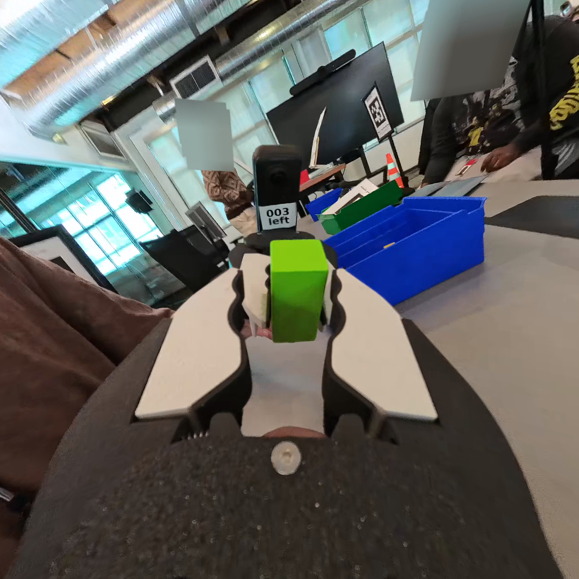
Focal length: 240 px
Taking depth into account, the surface at <178, 257> and the surface at <39, 227> are 14.4 feet apart.
Taking depth into account, the surface at <519, 350> and the surface at <90, 137> are 17.2 feet apart.
Taking depth into account, the surface at <32, 88> and the surface at <310, 311> are 14.8 feet apart.
Judging by eye, the surface at <519, 350> is 0.8 feet from the camera.
The distance between the lens and the surface at <39, 227> is 12.9 feet.
From the camera's viewpoint, the farther of the surface at <352, 58> and the surface at <178, 257> is the surface at <352, 58>.
From where the picture was taken, the surface at <32, 88> is about 8.9 feet away.
The estimated depth of the surface at <90, 137> from the camera is 12.0 feet.
